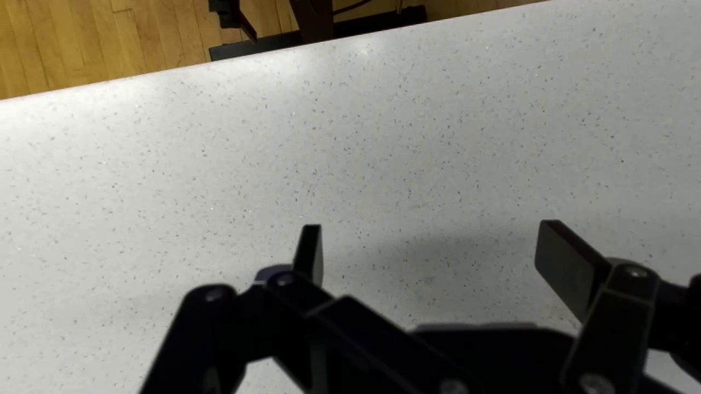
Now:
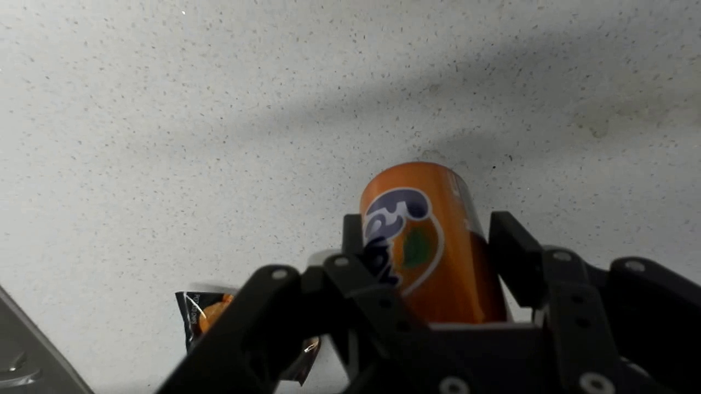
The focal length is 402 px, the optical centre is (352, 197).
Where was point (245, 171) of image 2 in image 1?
hidden
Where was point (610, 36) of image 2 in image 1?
hidden
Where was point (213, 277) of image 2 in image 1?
out of view
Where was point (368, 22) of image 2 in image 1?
[359, 224]
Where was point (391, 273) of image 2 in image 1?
moved
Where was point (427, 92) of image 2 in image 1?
[409, 283]
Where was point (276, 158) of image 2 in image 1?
hidden
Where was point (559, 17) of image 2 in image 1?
[514, 227]
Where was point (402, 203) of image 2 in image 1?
out of view
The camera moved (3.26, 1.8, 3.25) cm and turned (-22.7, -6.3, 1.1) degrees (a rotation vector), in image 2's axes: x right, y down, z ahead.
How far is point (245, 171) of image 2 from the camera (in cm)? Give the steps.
Match in image 1: hidden, so can't triangulate
Depth ≈ 39.0 cm
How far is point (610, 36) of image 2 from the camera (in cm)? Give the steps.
Match in image 1: hidden, so can't triangulate
Depth ≈ 31.3 cm
